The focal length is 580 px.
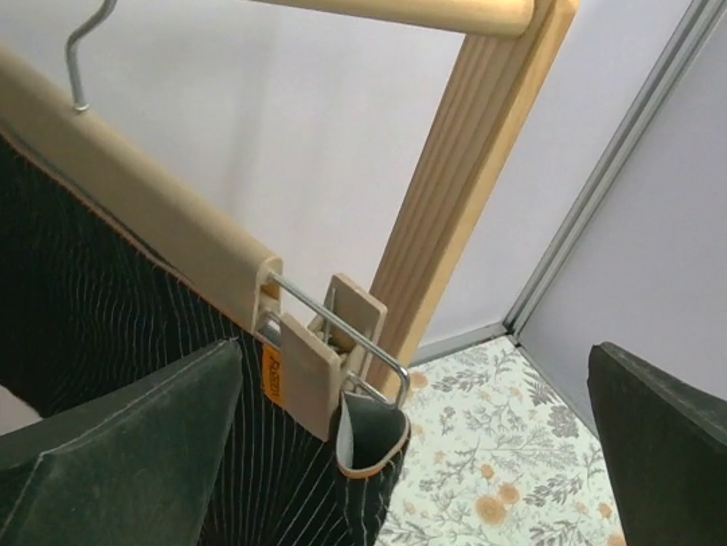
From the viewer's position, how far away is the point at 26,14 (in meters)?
0.36

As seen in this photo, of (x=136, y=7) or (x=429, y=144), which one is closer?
(x=429, y=144)

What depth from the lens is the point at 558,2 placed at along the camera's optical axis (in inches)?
9.70

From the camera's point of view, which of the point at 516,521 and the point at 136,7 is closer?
the point at 136,7

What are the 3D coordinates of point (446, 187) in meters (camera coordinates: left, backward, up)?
(-0.047, -0.320, 0.047)

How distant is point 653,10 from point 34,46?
656mm

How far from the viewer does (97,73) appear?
1.331 feet

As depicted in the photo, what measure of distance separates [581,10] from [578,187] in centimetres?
30.9

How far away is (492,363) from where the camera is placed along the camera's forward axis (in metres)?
0.92

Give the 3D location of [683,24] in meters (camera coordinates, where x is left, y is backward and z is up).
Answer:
(-0.419, -0.716, 0.326)

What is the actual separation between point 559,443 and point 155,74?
0.71 m

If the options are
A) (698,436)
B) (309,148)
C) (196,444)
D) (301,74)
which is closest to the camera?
(698,436)

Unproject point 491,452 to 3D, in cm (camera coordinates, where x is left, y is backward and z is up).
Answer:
(-17.7, -78.2, -24.8)

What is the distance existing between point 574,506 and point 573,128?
508 mm

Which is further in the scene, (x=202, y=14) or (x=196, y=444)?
(x=202, y=14)

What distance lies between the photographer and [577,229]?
0.90 metres

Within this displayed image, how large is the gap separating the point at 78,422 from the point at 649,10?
775 millimetres

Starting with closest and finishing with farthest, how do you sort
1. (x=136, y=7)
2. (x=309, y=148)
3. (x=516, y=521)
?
(x=136, y=7), (x=309, y=148), (x=516, y=521)

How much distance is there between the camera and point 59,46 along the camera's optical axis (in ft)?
1.26

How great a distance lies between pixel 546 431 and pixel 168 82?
68.9 cm

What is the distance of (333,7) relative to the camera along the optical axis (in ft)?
0.69

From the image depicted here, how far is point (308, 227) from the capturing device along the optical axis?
1.996 feet

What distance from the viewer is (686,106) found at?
741mm
